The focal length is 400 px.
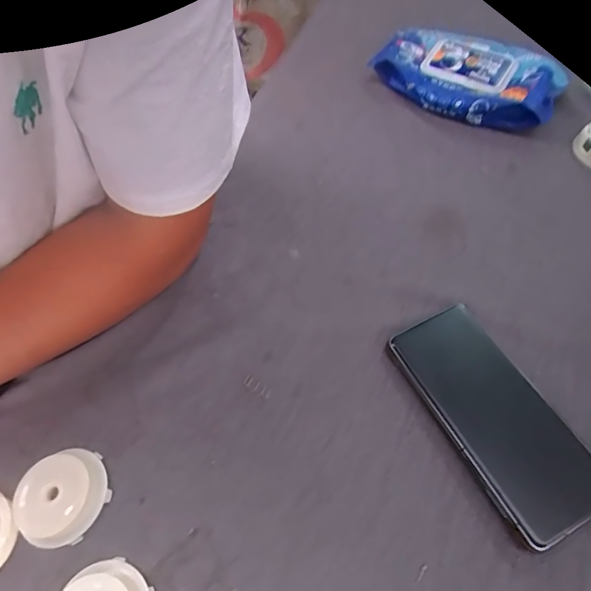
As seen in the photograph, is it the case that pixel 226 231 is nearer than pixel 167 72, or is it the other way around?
pixel 167 72

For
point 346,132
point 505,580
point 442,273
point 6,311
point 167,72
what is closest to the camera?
point 167,72

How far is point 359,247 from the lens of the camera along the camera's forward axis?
0.362 metres

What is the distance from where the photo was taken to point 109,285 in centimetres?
29.4

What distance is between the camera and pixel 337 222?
0.381 metres

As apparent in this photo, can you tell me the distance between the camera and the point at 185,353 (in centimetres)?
31.8

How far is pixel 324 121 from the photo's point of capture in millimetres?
449

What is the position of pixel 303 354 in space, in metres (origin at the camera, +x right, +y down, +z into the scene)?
(0.006, 0.046, 0.311)

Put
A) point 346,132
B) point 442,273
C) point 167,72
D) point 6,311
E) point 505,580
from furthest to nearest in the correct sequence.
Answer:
point 346,132 → point 442,273 → point 6,311 → point 505,580 → point 167,72

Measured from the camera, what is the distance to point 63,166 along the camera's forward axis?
0.825 ft

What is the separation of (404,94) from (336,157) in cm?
10.8

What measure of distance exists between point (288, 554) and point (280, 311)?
0.170 metres

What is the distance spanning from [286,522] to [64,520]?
14.0 centimetres

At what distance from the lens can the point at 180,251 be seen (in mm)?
318

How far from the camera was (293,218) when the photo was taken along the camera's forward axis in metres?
0.384

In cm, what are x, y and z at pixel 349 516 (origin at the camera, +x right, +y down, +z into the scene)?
(3.4, 13.9, 25.3)

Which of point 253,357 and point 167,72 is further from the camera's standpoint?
point 253,357

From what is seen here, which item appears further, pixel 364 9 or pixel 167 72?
pixel 364 9

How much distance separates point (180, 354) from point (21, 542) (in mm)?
153

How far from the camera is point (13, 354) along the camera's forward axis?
0.927 feet

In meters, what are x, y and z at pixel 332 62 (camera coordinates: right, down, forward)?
(0.042, -0.268, 0.460)

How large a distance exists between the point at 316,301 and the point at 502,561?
0.691ft

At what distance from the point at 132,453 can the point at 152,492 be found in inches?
1.23
